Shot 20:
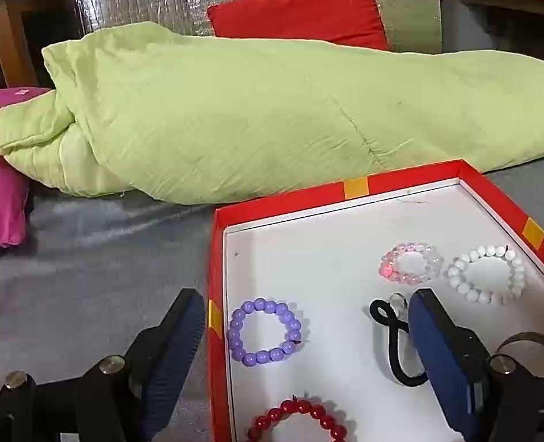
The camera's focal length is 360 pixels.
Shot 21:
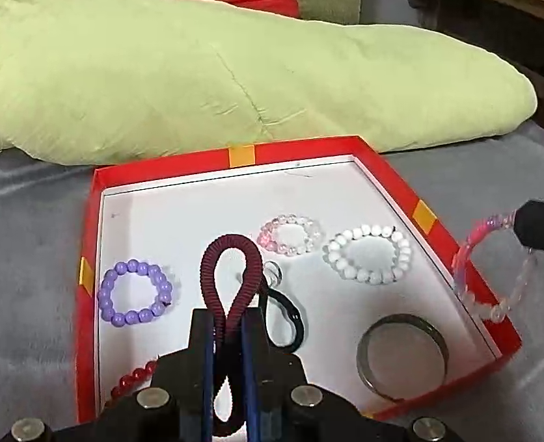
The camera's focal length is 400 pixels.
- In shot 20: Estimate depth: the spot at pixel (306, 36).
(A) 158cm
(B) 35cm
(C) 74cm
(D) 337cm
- (C)
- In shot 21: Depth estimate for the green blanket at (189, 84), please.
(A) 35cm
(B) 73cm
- (A)
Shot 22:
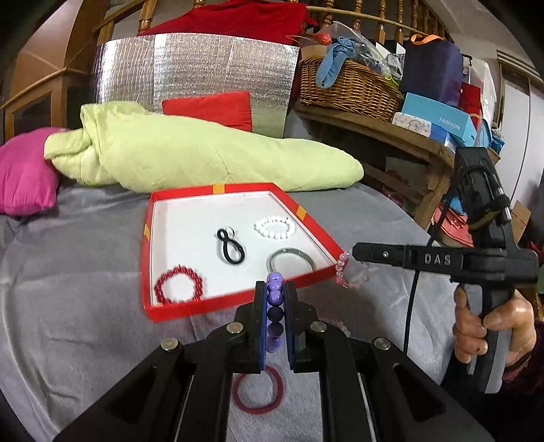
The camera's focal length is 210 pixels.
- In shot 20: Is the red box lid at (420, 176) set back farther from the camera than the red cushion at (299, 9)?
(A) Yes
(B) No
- (B)
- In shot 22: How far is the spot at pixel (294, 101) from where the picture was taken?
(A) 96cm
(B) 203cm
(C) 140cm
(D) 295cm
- (A)
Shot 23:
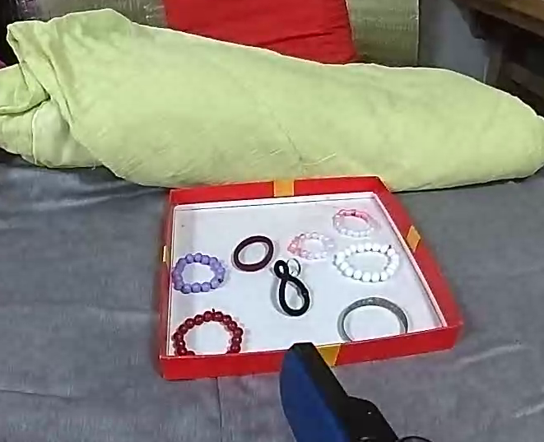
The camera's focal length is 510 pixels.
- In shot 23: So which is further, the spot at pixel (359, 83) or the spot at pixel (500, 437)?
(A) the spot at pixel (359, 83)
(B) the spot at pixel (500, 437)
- (A)
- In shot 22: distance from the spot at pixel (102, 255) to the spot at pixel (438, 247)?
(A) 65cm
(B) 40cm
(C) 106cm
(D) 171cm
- (B)
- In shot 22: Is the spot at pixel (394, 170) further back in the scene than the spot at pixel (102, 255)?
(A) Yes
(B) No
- (A)
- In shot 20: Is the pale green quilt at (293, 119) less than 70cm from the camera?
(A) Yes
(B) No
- (A)
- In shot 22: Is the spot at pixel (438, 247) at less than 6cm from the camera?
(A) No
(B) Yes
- (A)
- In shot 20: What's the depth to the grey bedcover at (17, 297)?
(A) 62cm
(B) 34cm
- (B)
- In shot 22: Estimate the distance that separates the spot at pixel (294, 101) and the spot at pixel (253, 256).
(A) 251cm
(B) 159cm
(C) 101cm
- (C)
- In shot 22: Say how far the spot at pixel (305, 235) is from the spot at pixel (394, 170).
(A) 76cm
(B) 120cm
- (A)
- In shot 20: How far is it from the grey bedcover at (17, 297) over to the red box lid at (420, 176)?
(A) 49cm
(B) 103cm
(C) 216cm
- (A)
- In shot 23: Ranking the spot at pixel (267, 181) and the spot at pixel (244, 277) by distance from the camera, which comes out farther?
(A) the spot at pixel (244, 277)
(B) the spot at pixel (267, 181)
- (B)
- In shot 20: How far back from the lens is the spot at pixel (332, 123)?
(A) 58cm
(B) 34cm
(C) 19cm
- (B)
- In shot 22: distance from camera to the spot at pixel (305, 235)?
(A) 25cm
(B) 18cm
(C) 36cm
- (C)
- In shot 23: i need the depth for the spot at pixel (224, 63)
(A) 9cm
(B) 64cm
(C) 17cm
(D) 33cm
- (B)
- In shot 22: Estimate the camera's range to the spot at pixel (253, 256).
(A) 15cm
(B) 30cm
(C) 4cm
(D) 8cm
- (B)
